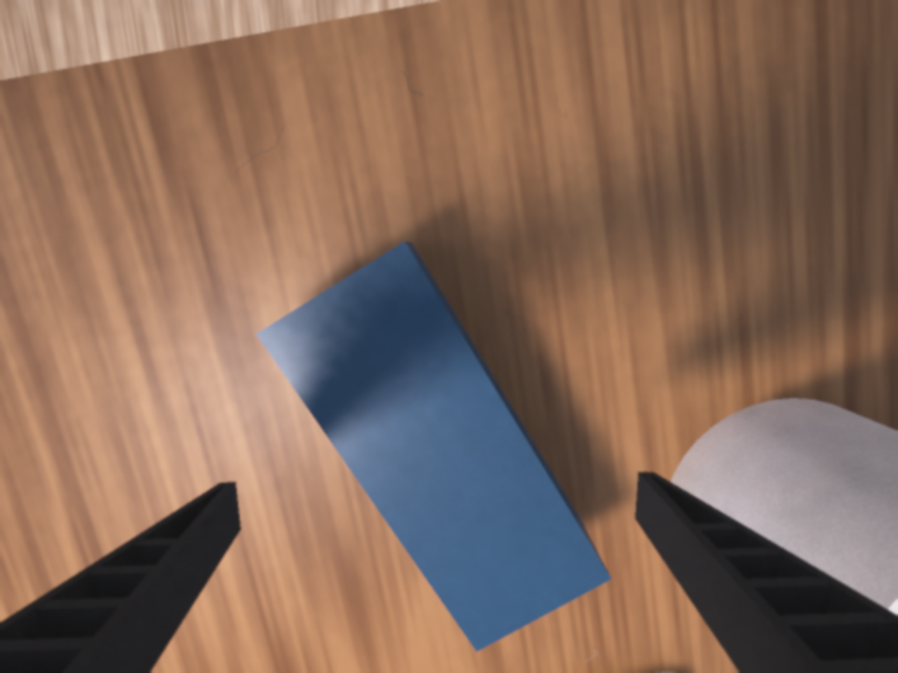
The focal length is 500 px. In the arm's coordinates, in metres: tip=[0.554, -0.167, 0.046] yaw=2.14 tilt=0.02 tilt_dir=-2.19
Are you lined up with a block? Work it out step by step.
Block: pixel (437, 446)
Where the gripper would land: (439, 455)
Gap right in the picture ≈ -0.001 m
Gap up in the picture ≈ 0.003 m
Picture right, in the arm's axes = (cos(yaw), sin(yaw)) = (cos(2.14), sin(2.14)) = (-0.539, 0.842)
Picture up, in the arm's axes = (-sin(yaw), cos(yaw)) = (-0.842, -0.539)
Move = gap right · picture right + gap up · picture up = -0.001 · (-0.539, 0.842) + 0.003 · (-0.842, -0.539) = (-0.002, -0.002) m
New position = tip + move = (0.554, -0.167) + (-0.002, -0.002) = (0.552, -0.169) m
Length of the move = √((-0.002)² + (-0.002)²) = 0.003 m
Lined up (within 0.02 m)? 0.003 < 0.02, so yes
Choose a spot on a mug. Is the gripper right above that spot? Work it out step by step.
Mug: pixel (807, 487)
Where the gripper would land: (439, 455)
Gap right in the picture ≈ 0.093 m
Gap up in the picture ≈ -0.005 m
Picture right, in the arm's axes = (cos(yaw), sin(yaw)) = (cos(2.14), sin(2.14)) = (-0.539, 0.842)
Picture up, in the arm's axes = (-sin(yaw), cos(yaw)) = (-0.842, -0.539)
Move = gap right · picture right + gap up · picture up = 0.093 · (-0.539, 0.842) + (-0.005) · (-0.842, -0.539) = (-0.046, 0.081) m
New position = tip + move = (0.554, -0.167) + (-0.046, 0.081) = (0.508, -0.086) m
Length of the move = √((-0.046)² + 0.081²) = 0.093 m
Lined up (within 0.02 m)? 0.093 ≥ 0.02, so no
